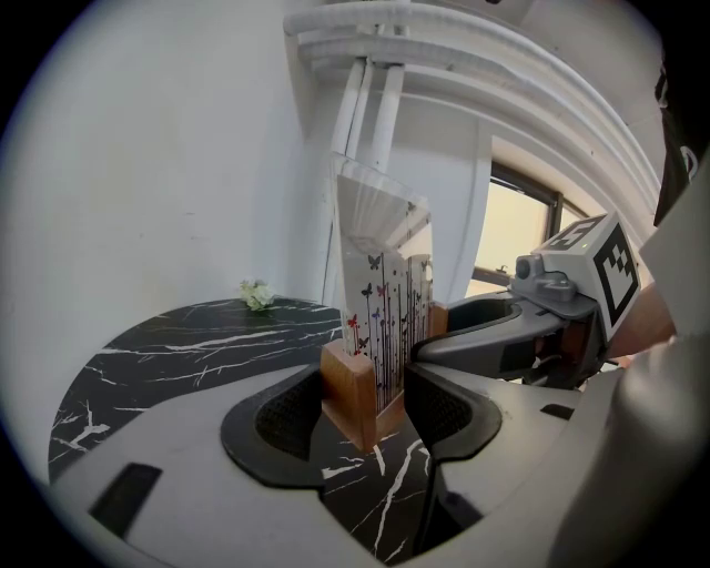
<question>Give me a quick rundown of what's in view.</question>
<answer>A gripper is in the foreground over a black surface with white marbling, with a clear panel in a wooden base between its jaws. A second gripper with black-and-white square markers is on the right, near a window. The walls are white, with white pipes running up and across, and there's a small pale green and white flower-like item at the back of the surface.</answer>
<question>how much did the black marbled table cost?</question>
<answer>Can't tell its price from a photo.</answer>
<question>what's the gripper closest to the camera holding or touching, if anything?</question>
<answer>The wooden base of a clear decorated panel</answer>
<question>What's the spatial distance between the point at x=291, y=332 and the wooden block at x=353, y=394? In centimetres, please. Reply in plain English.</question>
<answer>Looks like 40.3 centimeters.</answer>
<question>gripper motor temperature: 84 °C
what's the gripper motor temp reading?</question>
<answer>The gripper motor is reading 84 °C.</answer>
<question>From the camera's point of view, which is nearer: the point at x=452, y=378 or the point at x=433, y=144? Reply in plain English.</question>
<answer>The nearer one is the point at x=452, y=378.</answer>
